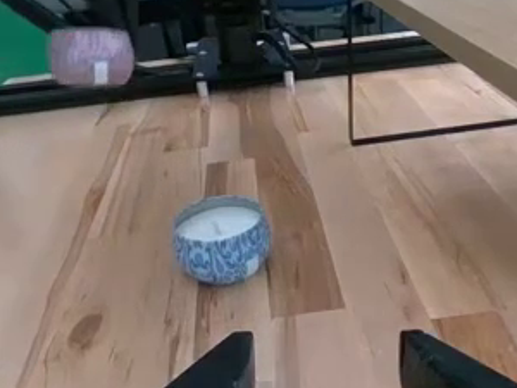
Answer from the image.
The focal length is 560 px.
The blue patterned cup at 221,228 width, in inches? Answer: 2.3
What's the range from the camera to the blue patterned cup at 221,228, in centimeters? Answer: 35.8
